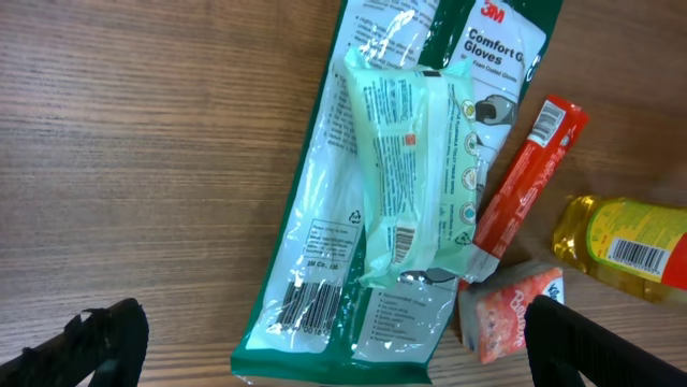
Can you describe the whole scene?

A large green and white packet of 3M gloves lies on a brown wood-grain surface, with a pale green packet resting on top of it. To the right are a long red packet, a small packet with a red and white label, and a bottle of yellow liquid on its side. Two black gripper fingers reach in from the lower left and lower right.

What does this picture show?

Several packaged items and a bottle lie on a wooden surface, with black gripper fingers at the bottom edge.

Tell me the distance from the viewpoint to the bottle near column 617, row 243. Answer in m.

0.229

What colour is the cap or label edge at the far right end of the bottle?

Red

